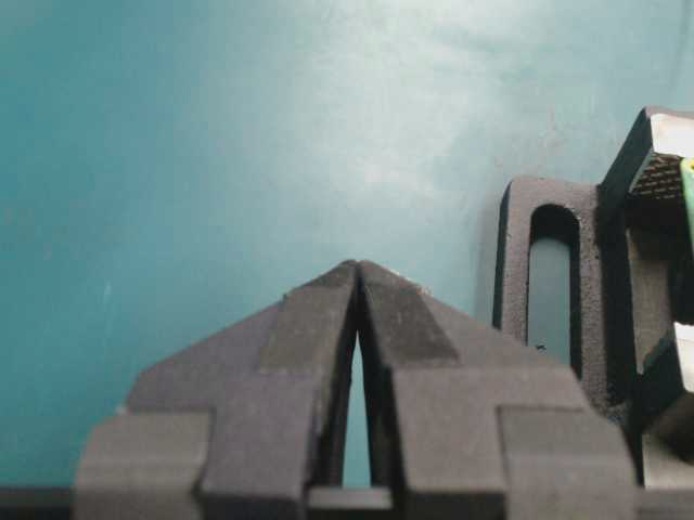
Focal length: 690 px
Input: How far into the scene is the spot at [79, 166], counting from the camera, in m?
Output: 0.260 meters
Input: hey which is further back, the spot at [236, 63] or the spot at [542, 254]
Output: the spot at [236, 63]
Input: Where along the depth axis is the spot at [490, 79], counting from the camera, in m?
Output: 0.303 meters
